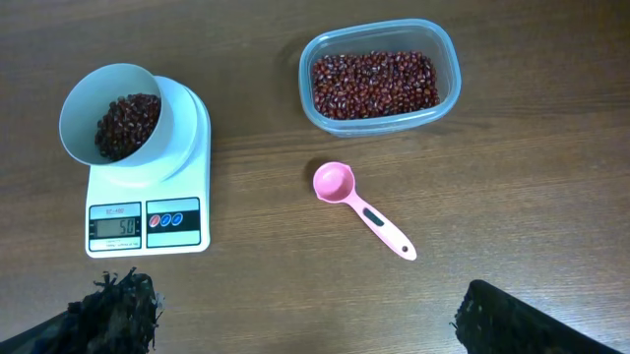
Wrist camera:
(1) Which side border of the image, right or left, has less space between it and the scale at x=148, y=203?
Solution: left
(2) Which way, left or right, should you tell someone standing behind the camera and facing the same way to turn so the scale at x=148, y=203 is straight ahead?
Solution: left
